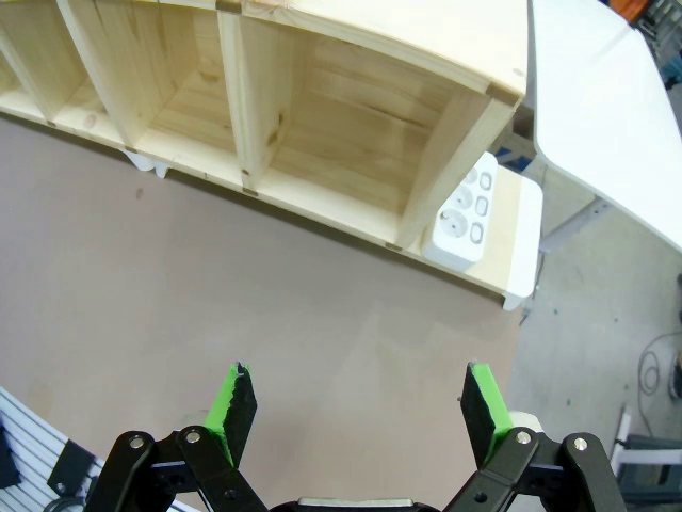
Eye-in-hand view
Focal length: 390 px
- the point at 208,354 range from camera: 44.8 cm
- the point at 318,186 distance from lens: 46.5 cm
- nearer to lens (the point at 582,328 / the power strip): the power strip
